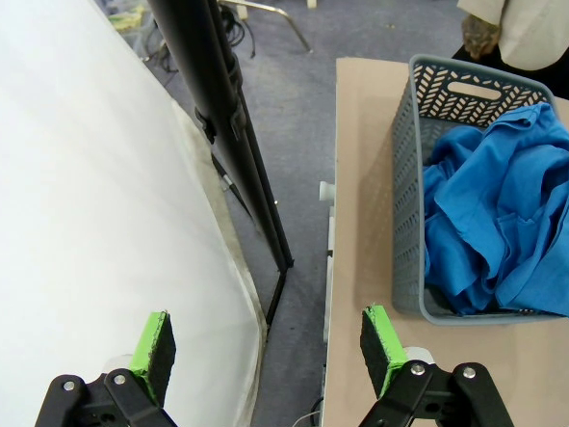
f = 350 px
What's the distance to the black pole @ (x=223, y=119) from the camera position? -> 22.0cm
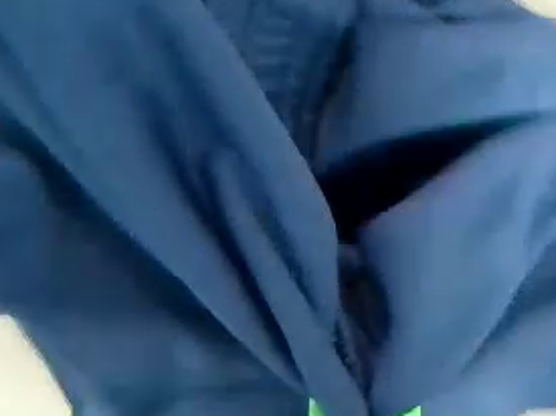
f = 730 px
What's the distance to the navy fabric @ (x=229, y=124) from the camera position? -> 15.1cm
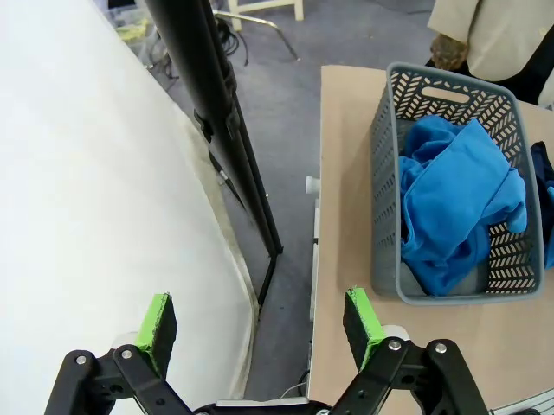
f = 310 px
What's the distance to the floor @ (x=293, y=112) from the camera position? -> 148.9cm
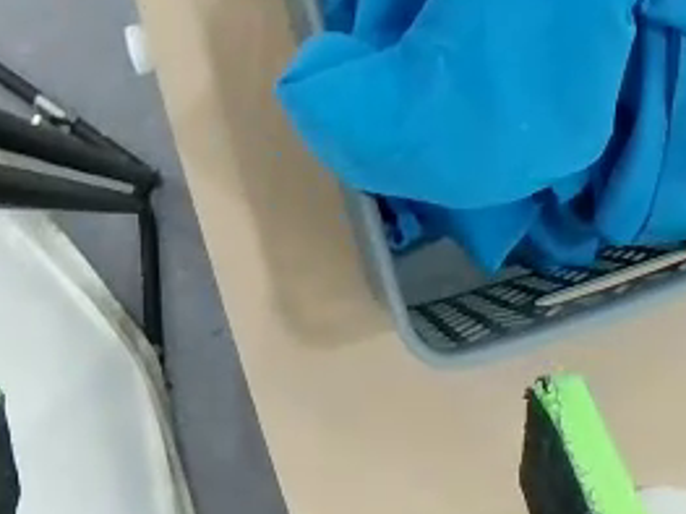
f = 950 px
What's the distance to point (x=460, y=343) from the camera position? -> 38.5cm
